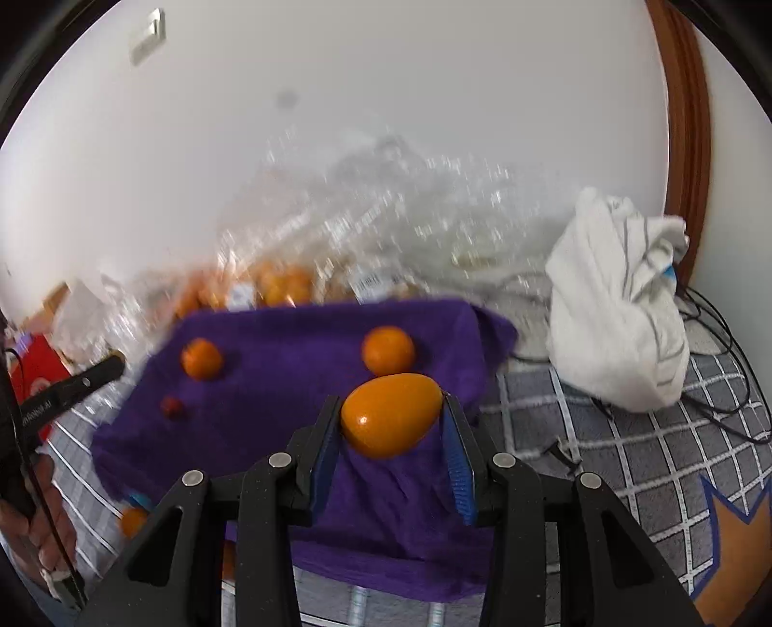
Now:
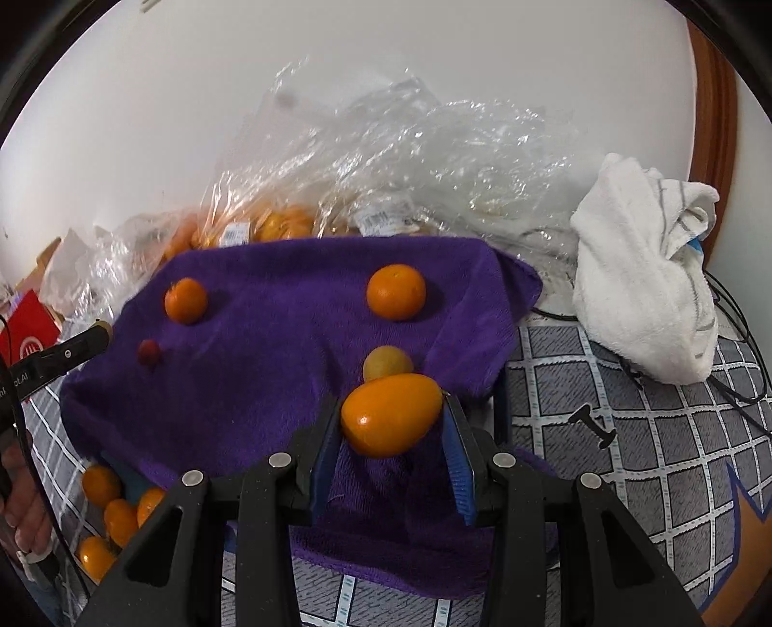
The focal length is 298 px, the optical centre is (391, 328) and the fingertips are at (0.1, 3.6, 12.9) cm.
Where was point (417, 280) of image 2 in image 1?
[406, 343]
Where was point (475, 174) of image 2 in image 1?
[456, 226]
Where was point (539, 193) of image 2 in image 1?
[516, 242]
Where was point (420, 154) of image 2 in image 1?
[405, 213]
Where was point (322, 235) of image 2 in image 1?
[322, 300]
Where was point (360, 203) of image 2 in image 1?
[353, 268]
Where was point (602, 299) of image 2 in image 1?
[570, 345]
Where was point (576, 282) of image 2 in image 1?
[550, 327]
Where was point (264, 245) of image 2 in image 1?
[271, 311]
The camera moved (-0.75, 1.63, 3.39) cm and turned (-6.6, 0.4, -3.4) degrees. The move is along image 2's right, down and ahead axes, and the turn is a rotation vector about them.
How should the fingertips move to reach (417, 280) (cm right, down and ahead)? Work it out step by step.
Same point in image 1: (406, 343)
Lens distortion: small
Without the rotation = (406, 343) rotated by (6.6, -0.4, 3.4) degrees = (404, 309)
Parallax in y = 309 - 280 = 29 px
Pixels from centre = 309 - 328 = -19 px
Depth = (focal length * move down - pixels from centre * move ahead) / parallax = (298 * 1.63 - (-19) * 3.39) / 29 = (485.74 - (-64.41)) / 29 = 550.15 / 29 = 19.0 cm
Right of the camera = (x - centre x) * depth / focal length = (417 - 391) * 19.0 / 298 = 1.7 cm
Down from the camera = (y - centre y) * depth / focal length = (280 - 328) * 19.0 / 298 = -3.1 cm
From the fingertips = (right, down, depth) - fingertips = (1.7, -3.1, 19.0) - (0.1, 3.6, 12.9) = (1.6, -6.7, 6.1) cm
If I closed now, would that point be between the fingertips? no
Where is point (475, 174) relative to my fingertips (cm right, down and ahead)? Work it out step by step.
Same point in image 1: (456, 226)
Lens distortion: too large to triangulate
Depth by eye ≈ 26.7 cm
Right of the camera ≈ 8.5 cm
Down from the camera ≈ -15.7 cm
From the fingertips = (right, down, depth) - fingertips = (8.5, -15.7, 26.7) - (0.1, 3.6, 12.9) = (8.4, -19.3, 13.8) cm
If I closed now, would that point be between the fingertips? no
